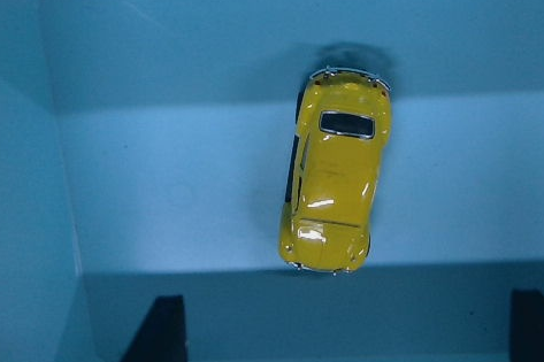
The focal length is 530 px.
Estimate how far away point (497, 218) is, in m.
0.288
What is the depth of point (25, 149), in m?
0.255
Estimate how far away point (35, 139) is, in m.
0.262
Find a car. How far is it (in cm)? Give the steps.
Location: (344, 107)
Endpoints: (321, 270), (350, 68)
Span in pixels = sqrt((350 - 321)^2 + (270 - 68)^2) = 204 px
Physical span: about 10.2 cm
Distance from the camera = focal length * physical span / span in pixels = 530 * 10.2 / 204 = 26.5 cm
